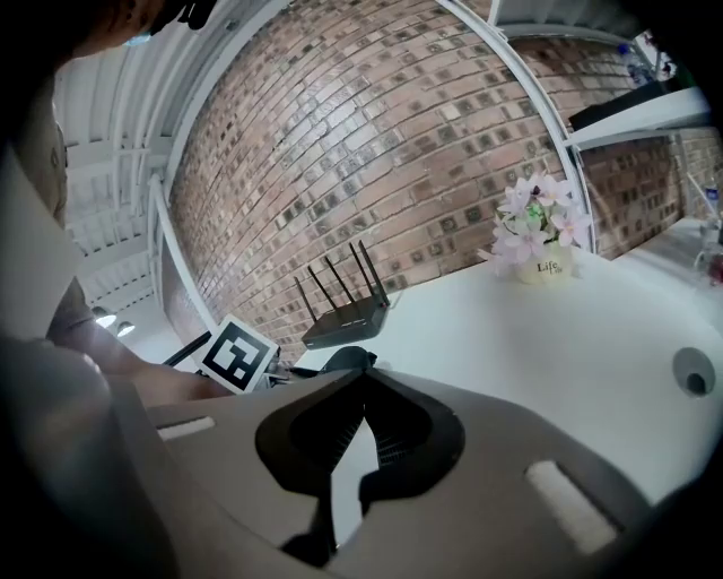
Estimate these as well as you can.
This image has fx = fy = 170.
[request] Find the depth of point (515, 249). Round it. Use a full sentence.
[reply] The distance between the camera and point (515, 249) comes out to 22 centimetres.
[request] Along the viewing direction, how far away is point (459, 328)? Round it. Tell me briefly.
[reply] Along the camera's viewing axis, point (459, 328) is 28 centimetres out.
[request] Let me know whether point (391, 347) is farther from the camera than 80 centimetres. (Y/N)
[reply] N.
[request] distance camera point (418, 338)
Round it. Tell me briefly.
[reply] Measured from the camera, point (418, 338) is 32 centimetres away.
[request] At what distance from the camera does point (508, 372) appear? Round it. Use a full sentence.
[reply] From the look of it, point (508, 372) is 16 centimetres from the camera.
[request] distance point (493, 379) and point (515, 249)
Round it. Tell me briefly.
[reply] The estimated distance from point (515, 249) to point (493, 379) is 20 centimetres.
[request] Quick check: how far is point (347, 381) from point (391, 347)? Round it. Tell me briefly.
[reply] Between point (347, 381) and point (391, 347), the distance is 26 centimetres.
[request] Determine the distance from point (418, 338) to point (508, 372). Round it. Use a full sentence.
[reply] The segment joining point (418, 338) and point (508, 372) has a length of 17 centimetres.
